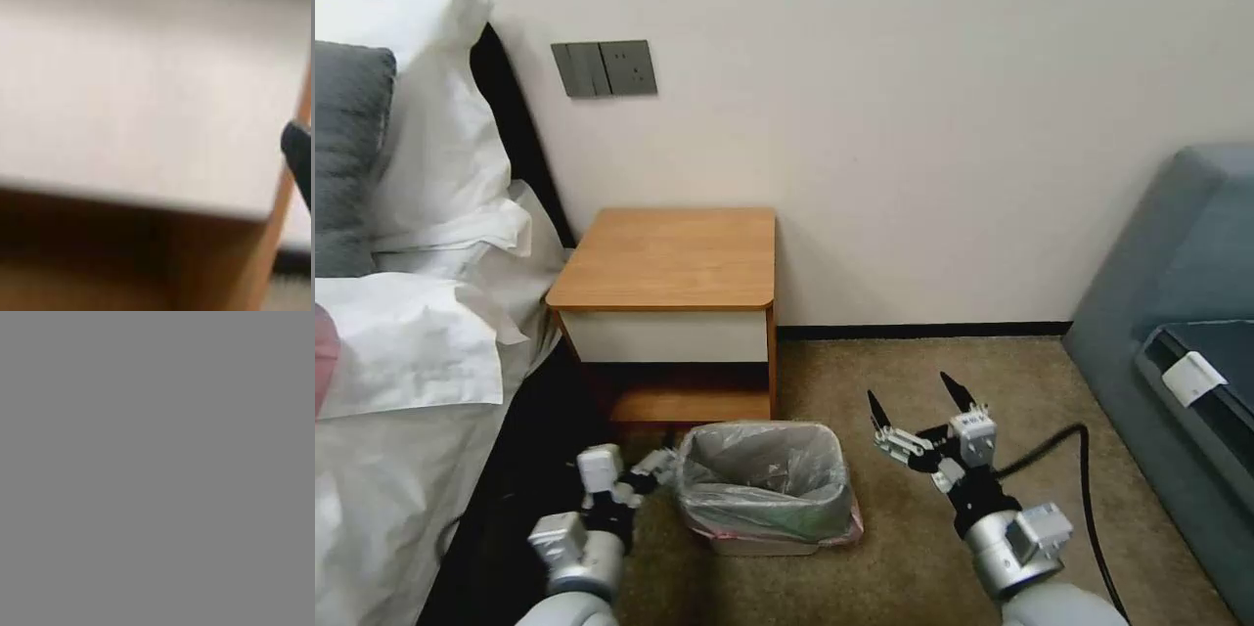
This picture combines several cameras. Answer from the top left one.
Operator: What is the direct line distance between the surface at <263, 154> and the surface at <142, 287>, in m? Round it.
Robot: 0.31
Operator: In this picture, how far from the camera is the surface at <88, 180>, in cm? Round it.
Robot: 36
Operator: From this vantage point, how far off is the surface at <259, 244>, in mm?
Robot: 419
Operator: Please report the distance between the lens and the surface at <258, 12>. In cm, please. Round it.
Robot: 34
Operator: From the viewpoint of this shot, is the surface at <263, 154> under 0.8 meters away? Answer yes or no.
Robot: yes
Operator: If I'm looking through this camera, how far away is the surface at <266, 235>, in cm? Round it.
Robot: 41
